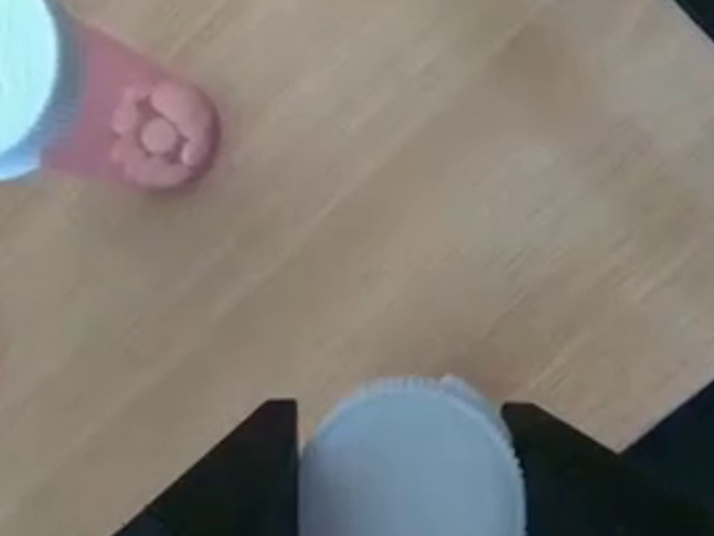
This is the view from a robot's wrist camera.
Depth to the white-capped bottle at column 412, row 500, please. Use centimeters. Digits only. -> 9.0
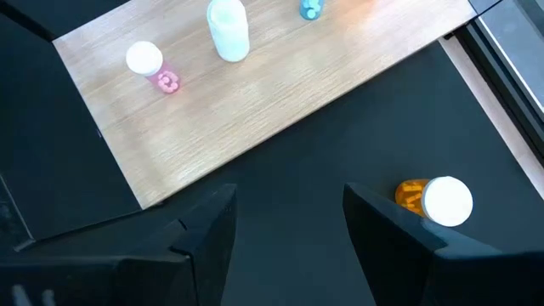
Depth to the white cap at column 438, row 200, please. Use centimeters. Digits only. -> 25.0
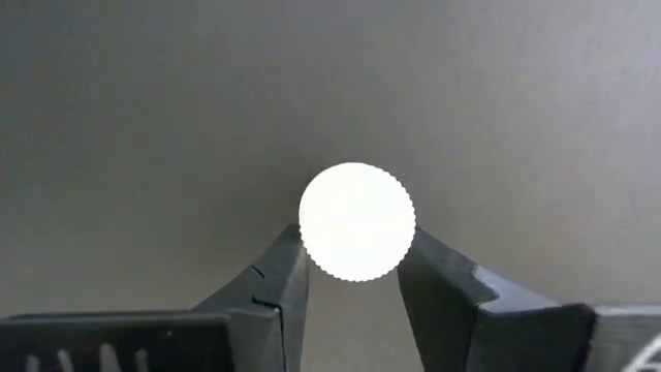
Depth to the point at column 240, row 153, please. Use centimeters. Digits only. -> 14.6
